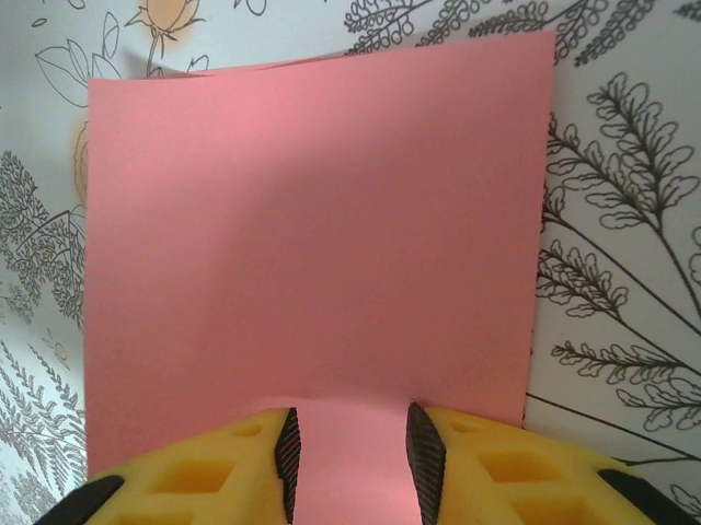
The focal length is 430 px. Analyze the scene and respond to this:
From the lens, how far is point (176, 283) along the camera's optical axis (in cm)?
11.7

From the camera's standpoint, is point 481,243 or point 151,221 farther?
point 151,221

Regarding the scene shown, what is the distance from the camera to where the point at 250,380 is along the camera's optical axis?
11.2 cm

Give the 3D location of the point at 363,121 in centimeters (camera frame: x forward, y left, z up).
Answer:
(7.8, -0.2, 2.6)

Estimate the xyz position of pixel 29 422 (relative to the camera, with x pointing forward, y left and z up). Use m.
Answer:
(0.216, 0.166, -0.082)

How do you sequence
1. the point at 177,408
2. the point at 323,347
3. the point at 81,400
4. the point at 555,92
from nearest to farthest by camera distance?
the point at 555,92, the point at 323,347, the point at 177,408, the point at 81,400

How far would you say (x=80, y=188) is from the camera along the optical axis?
130 millimetres

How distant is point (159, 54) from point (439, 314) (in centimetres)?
8.6

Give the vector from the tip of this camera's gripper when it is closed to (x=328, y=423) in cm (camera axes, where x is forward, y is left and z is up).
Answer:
(1.0, 0.7, -0.4)

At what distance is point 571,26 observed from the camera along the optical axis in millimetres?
59

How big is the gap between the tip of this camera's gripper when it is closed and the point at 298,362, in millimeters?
21

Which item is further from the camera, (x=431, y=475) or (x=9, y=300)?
(x=9, y=300)

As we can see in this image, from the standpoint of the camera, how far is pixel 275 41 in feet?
0.270

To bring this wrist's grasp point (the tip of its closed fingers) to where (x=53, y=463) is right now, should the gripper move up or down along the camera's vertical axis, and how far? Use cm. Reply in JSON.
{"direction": "down", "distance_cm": 6.7}

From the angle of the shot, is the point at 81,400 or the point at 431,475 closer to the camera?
the point at 431,475

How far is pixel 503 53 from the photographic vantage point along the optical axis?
6.4 centimetres

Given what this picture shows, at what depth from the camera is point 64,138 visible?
0.127 metres

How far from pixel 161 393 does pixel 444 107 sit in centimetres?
11.8

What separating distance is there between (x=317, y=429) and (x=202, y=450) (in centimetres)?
4.0

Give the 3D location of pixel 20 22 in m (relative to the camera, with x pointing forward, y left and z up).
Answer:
(0.121, 0.095, 0.068)

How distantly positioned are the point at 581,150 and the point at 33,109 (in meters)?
0.152

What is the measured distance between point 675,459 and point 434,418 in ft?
0.128

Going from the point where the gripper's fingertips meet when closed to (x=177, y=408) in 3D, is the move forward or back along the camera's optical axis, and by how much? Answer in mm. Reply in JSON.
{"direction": "forward", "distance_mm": 37}

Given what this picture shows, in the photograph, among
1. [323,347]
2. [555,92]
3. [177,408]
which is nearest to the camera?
[555,92]

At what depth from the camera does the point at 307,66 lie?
8.1 cm

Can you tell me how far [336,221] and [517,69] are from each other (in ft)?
0.138

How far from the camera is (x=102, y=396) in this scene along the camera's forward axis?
150 millimetres
